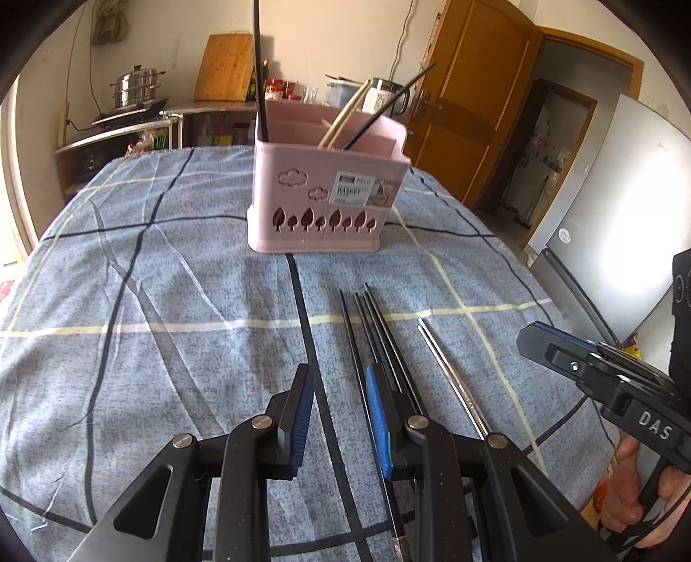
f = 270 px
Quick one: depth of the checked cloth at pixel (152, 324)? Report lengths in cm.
Approximately 16.4 cm

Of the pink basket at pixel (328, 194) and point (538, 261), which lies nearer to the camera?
The pink basket at pixel (328, 194)

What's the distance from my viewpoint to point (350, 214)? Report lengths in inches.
Approximately 10.0 in

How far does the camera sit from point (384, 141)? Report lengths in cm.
Approximately 24.1 cm

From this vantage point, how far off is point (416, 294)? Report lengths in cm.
Approximately 25.7 cm

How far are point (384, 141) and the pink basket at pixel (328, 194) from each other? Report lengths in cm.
Approximately 9.2 cm

